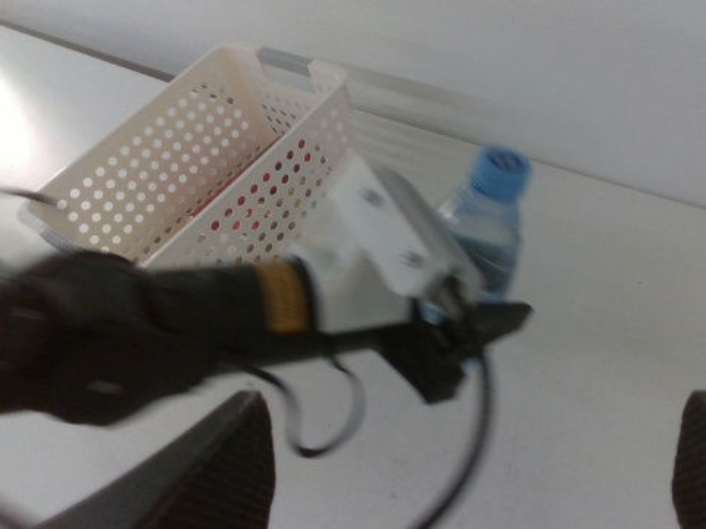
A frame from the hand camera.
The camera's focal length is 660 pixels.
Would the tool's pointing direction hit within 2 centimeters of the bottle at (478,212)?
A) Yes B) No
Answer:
B) No
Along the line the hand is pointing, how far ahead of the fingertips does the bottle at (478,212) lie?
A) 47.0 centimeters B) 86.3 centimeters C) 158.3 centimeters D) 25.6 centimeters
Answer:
D) 25.6 centimeters
